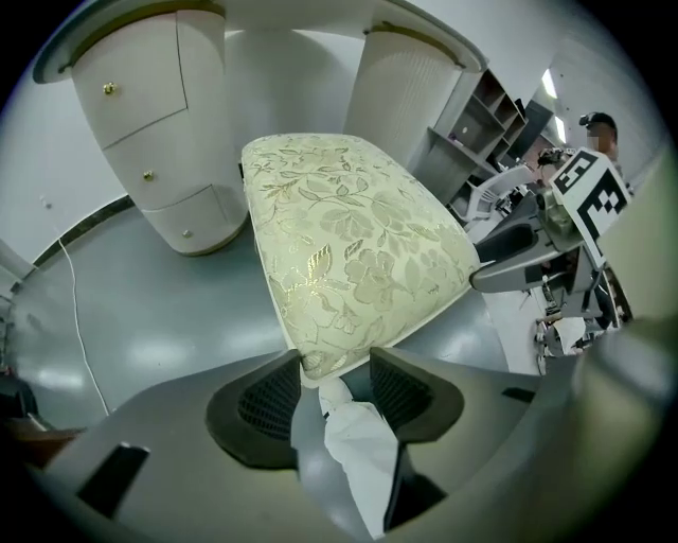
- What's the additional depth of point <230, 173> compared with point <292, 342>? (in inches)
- 12.7 inches.
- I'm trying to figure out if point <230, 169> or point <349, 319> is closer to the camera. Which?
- Point <349, 319>.
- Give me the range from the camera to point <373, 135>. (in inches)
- 16.3 inches.
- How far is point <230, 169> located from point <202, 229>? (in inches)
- 8.7 inches.
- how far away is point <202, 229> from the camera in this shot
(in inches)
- 17.1 inches.
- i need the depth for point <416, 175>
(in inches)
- 39.4 inches.
